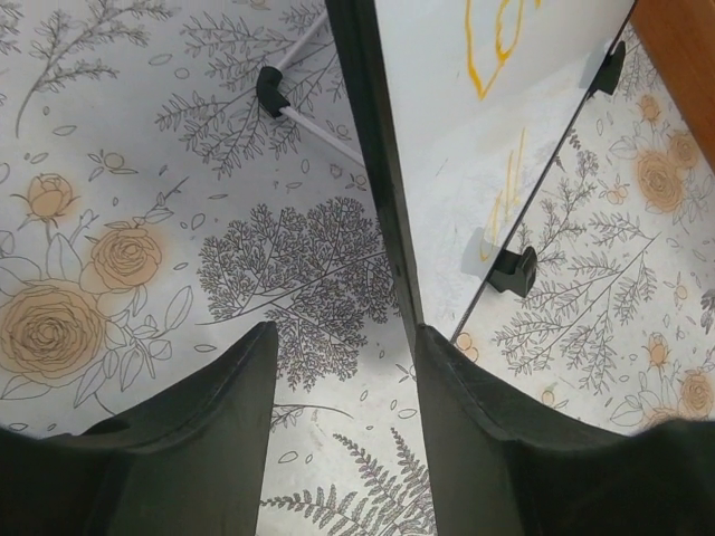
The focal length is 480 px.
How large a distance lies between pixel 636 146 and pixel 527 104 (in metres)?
0.21

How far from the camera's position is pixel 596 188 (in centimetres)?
30.6

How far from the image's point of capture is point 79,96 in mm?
210

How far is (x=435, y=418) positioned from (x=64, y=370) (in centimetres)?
15.4

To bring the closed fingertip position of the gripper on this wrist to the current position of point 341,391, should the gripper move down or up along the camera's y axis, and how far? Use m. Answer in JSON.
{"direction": "down", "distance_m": 0.037}

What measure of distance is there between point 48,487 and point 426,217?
0.330 ft

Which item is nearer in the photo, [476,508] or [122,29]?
[476,508]

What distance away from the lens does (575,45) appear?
0.20m

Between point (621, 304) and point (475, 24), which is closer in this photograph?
point (475, 24)

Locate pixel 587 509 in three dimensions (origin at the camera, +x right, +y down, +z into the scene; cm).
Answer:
(2.2, 2.4, 4.6)

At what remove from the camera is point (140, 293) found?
7.91 inches

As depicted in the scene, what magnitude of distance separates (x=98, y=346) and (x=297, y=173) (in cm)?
11.7

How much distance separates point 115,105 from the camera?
0.21 meters

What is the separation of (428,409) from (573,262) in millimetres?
205

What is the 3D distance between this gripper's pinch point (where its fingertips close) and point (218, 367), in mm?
54

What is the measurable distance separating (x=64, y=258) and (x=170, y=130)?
7.3 centimetres

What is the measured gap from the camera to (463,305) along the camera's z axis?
0.689ft

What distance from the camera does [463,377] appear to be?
9.8 centimetres

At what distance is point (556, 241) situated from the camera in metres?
0.28

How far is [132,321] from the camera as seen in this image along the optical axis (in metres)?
0.20

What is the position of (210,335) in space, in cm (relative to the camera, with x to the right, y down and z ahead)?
(-6.3, 2.9, 20.7)

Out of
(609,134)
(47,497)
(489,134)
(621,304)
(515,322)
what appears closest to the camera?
(47,497)

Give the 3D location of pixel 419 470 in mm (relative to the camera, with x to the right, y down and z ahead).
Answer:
(29, 95, 224)

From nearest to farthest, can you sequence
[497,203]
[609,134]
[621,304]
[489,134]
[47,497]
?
1. [47,497]
2. [489,134]
3. [497,203]
4. [621,304]
5. [609,134]

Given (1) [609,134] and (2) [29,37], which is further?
(1) [609,134]

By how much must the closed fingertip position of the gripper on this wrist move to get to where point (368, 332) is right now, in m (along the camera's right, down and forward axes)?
(0.008, 0.011, 0.082)

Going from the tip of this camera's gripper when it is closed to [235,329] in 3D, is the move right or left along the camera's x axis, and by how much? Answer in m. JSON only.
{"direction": "left", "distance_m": 0.051}
